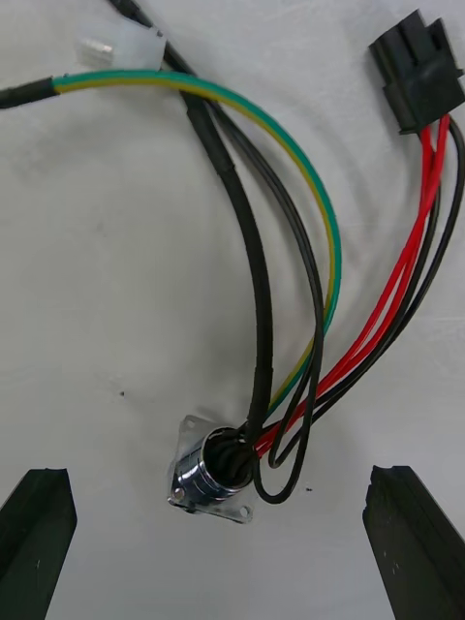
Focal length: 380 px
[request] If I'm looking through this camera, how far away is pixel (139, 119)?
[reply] ~12.2 centimetres
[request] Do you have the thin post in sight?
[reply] No
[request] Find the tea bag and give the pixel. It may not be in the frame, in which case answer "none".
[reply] none
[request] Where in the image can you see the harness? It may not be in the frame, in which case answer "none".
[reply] (260, 292)
